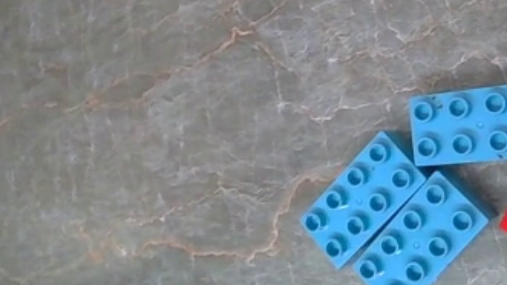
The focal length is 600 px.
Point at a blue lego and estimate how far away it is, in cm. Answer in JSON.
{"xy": [382, 176], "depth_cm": 27.9}
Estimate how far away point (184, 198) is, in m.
0.357
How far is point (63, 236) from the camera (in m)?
0.405
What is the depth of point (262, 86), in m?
0.336
